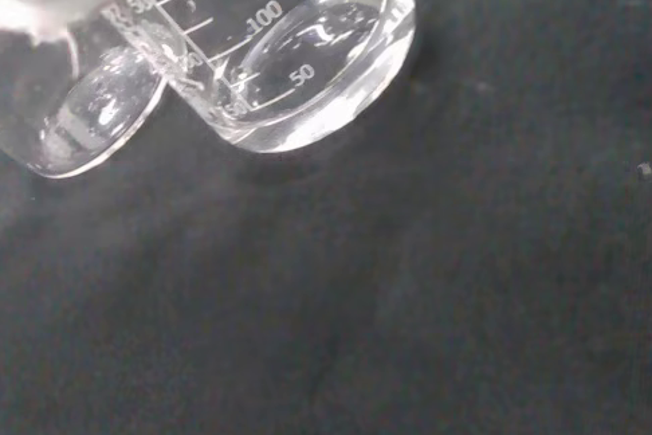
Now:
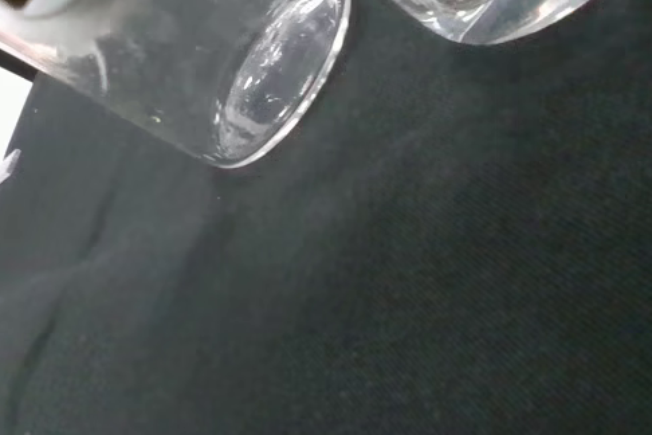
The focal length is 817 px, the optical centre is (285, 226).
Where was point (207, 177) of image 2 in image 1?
[25, 180]
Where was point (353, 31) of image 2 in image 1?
[163, 102]
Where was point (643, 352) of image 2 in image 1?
[274, 377]
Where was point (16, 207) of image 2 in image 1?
out of view
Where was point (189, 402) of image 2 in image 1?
out of view
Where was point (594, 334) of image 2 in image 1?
[254, 362]
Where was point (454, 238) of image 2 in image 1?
[194, 280]
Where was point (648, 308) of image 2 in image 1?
[284, 351]
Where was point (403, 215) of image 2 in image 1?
[166, 255]
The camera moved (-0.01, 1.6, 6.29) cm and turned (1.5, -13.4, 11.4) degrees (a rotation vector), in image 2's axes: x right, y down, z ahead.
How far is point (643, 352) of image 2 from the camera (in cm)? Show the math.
Match in image 1: (274, 377)
Lens distortion: small
Without the rotation = (274, 377) rotated by (-1.5, 13.4, -11.4) degrees = (501, 384)
Parallax in x = 501 - 643 = -142 px
Pixels from centre = 501 - 285 = 216 px
Depth = (focal length * move right - pixels from centre * move ahead) / parallax = (817 * (-0.01) - 216 * 6.29) / (-142) = (-8.17 - 1358.64) / (-142) = -1366.81 / (-142) = 9.6 cm
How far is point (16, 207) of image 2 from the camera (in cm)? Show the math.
Match in image 1: out of view, so can't triangulate
Estimated depth ≈ 40.3 cm
